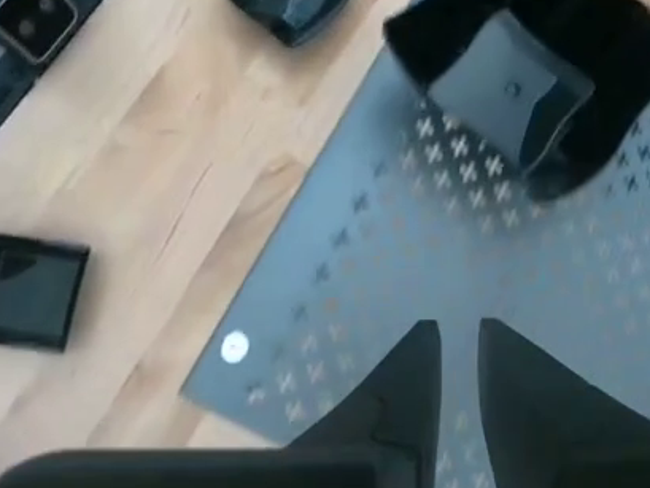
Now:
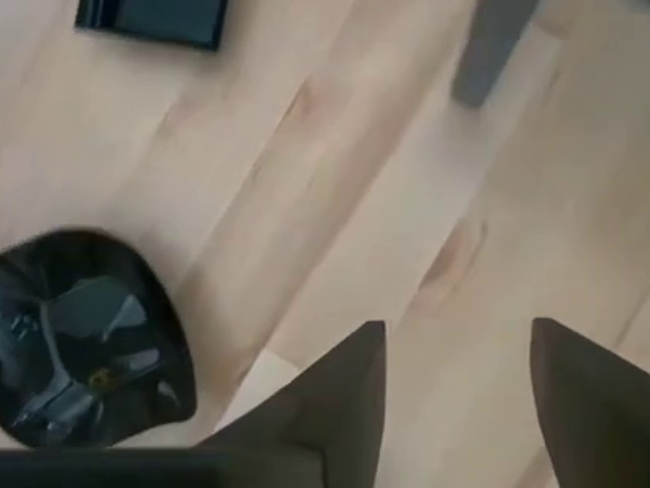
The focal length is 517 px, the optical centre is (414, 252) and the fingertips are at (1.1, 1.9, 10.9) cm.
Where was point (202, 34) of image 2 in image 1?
[54, 327]
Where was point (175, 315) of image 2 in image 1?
out of view
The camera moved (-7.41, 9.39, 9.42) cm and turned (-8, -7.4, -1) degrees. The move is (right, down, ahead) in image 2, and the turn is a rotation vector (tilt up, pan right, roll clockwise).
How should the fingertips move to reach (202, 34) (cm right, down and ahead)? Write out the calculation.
Same point in image 1: (54, 327)
Lens distortion: small
Corrected for the turn = (54, 327) rotated by (8, 7.4, 1) degrees = (148, 246)
Shift in y = 246 − 34 = 212 px
Pixels from centre = 246 − 252 = -6 px
Depth = (focal length × move down − pixels from centre × move ahead) ÷ shift = (517 × 9.39 − (-6) × 9.42) ÷ 212 = (4854.63 − (-56.52)) ÷ 212 = 4911.15 ÷ 212 = 23.2 cm
Right of the camera = (x − centre x) × depth ÷ focal length = (202 − 414) × 23.2 ÷ 517 = -9.5 cm
Down from the camera = (y − centre y) × depth ÷ focal length = (34 − 252) × 23.2 ÷ 517 = -9.8 cm
Offset = (right, down, depth) − fingertips = (-9.5, -9.8, 23.2) − (1.1, 1.9, 10.9) = (-10.6, -11.7, 12.3) cm
Is that point where the fingertips would close? no
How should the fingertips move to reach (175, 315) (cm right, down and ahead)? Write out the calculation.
Same point in image 1: out of view, so can't triangulate
Estimated depth ≈ 20.8 cm
Right of the camera = (x − centre x) × depth ÷ focal length = (175 − 414) × 20.8 ÷ 517 = -9.6 cm
Down from the camera = (y − centre y) × depth ÷ focal length = (315 − 252) × 20.8 ÷ 517 = 2.5 cm
Offset = (right, down, depth) − fingertips = (-9.6, 2.5, 20.8) − (1.1, 1.9, 10.9) = (-10.7, 0.6, 9.9) cm
Is that point where the fingertips would close? no
